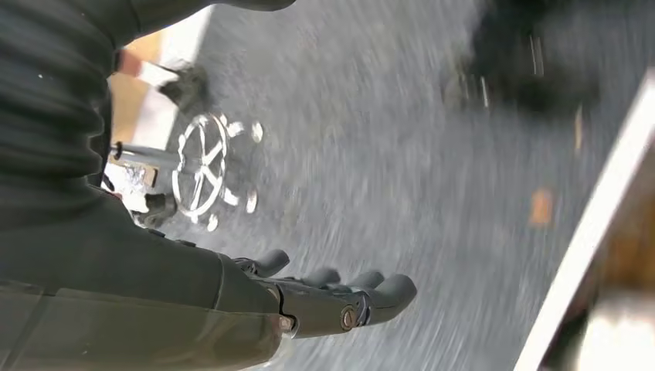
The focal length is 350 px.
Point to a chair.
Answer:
(202,166)

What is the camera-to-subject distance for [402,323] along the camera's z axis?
1.812ft
